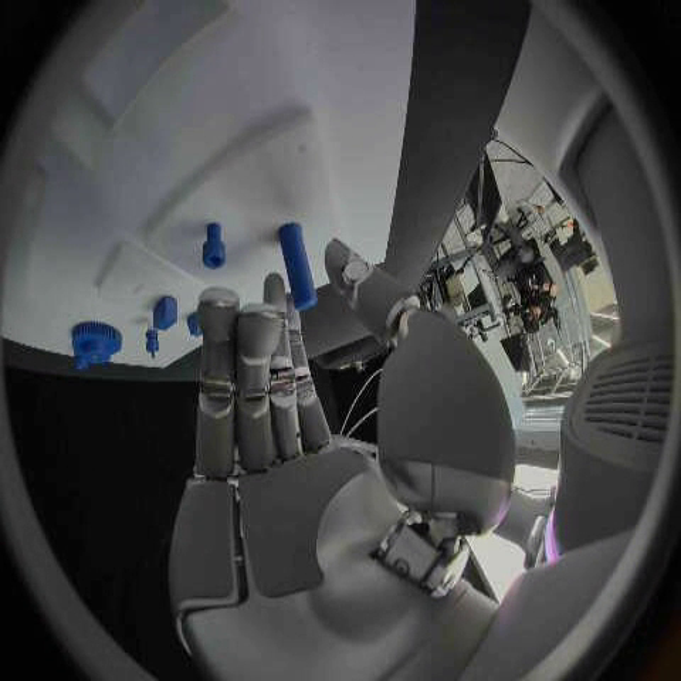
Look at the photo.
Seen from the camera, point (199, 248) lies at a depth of 10.5 cm.
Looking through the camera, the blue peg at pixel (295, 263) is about 11.2 cm away.
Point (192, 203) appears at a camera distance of 7.6 cm.
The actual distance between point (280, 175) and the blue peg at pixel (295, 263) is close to 4.3 cm.
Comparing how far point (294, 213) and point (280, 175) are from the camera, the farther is point (294, 213).
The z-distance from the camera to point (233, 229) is 10.4 cm.
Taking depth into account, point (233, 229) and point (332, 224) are 7.3 cm apart.
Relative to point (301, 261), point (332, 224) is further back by 2.5 cm.
